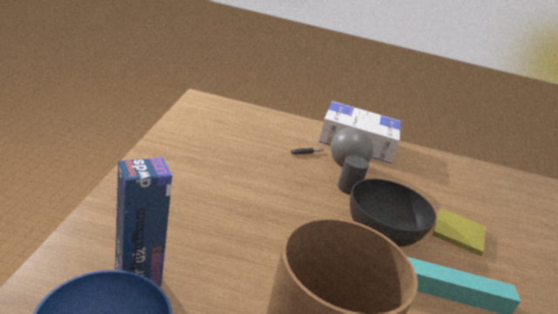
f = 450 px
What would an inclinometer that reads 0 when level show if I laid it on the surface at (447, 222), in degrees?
~0 degrees
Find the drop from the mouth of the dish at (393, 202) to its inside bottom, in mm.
~27 mm
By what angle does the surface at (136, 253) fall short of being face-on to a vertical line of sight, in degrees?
~90 degrees
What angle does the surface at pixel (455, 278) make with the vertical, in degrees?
~89 degrees
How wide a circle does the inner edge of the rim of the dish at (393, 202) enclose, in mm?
~93 mm
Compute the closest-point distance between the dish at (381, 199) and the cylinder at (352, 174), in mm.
~8 mm
